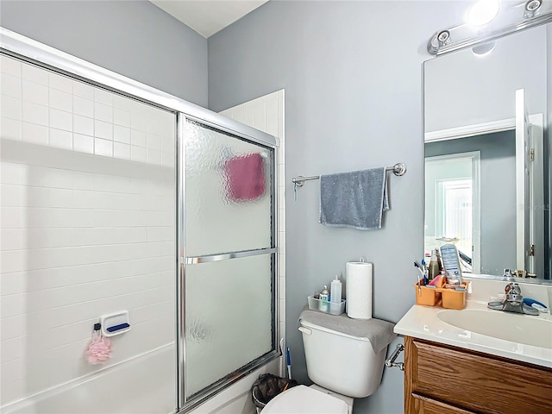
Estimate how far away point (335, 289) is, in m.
1.64
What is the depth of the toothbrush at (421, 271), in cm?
141.1
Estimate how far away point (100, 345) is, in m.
1.72
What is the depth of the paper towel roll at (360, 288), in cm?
154.2
